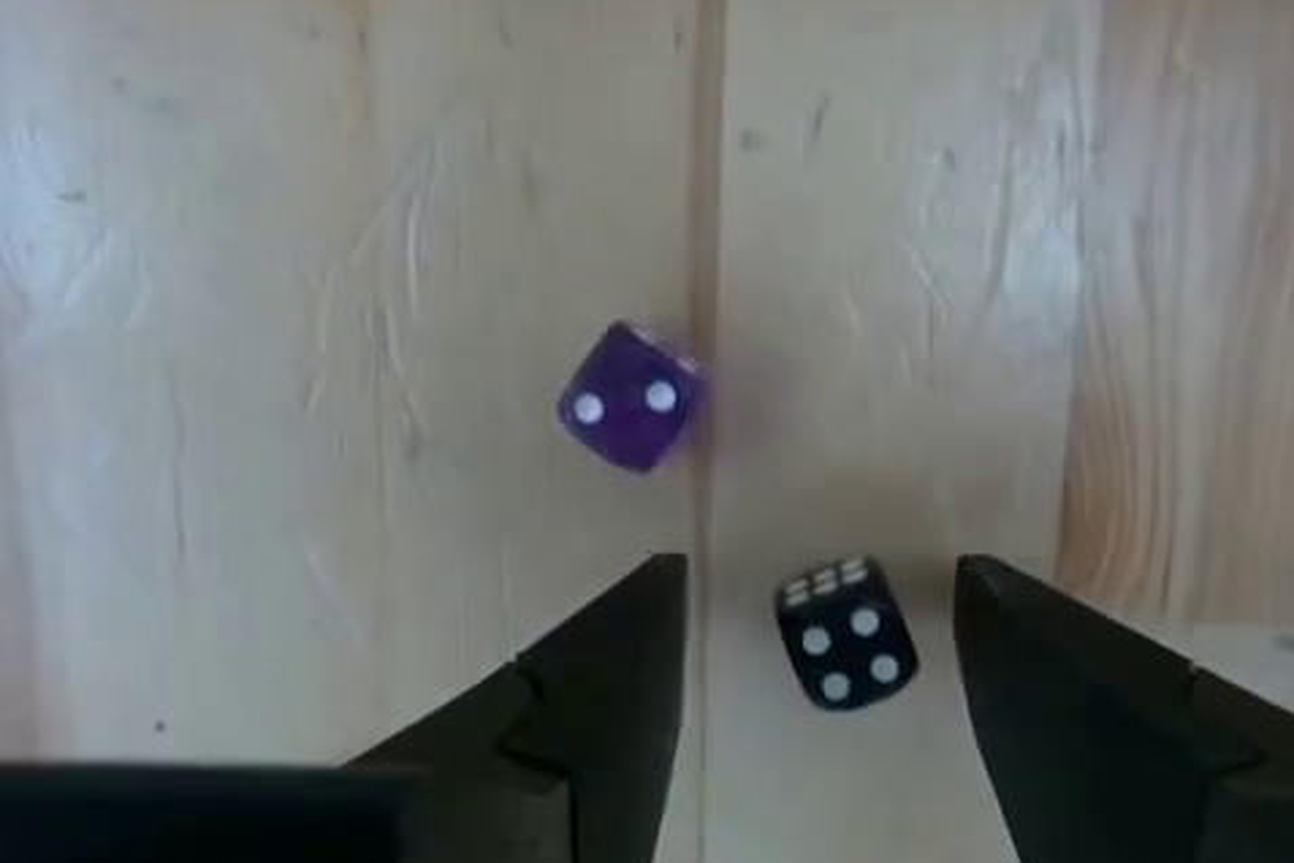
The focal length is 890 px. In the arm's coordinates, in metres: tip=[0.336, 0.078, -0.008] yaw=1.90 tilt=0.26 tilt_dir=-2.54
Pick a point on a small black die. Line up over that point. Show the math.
Small black die: pixel (845, 636)
Going straight down, the gripper lands at: (826, 587)
Offset right in the image ≈ 0.003 m
Offset up in the image ≈ -0.004 m
Image right, in the arm's axes = (cos(yaw), sin(yaw)) = (cos(1.90), sin(1.90)) = (-0.323, 0.946)
Image up, in the arm's axes = (-sin(yaw), cos(yaw)) = (-0.946, -0.323)
Move = offset right × image right + offset up × image up = 0.003 × (-0.323, 0.946) + (-0.004) × (-0.946, -0.323) = (0.003, 0.004) m
New position = tip + move = (0.336, 0.078) + (0.003, 0.004) = (0.339, 0.082) m
Length of the move = √(0.003² + 0.004²) = 0.005 m
Lined up already (within 0.02 m)? 0.005 < 0.02, so yes
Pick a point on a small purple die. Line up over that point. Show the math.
Small purple die: pixel (630, 400)
Going straight down, the gripper lands at: (826, 587)
Offset right in the image ≈ -0.021 m
Offset up in the image ≈ 0.024 m
Image right, in the arm's axes = (cos(yaw), sin(yaw)) = (cos(1.90), sin(1.90)) = (-0.323, 0.946)
Image up, in the arm's axes = (-sin(yaw), cos(yaw)) = (-0.946, -0.323)
Move = offset right × image right + offset up × image up = -0.021 × (-0.323, 0.946) + 0.024 × (-0.946, -0.323) = (-0.016, -0.028) m
New position = tip + move = (0.336, 0.078) + (-0.016, -0.028) = (0.320, 0.050) m
Length of the move = √((-0.016)² + (-0.028)²) = 0.032 m
Lined up already (within 0.02 m)? 0.032 ≥ 0.02, so no
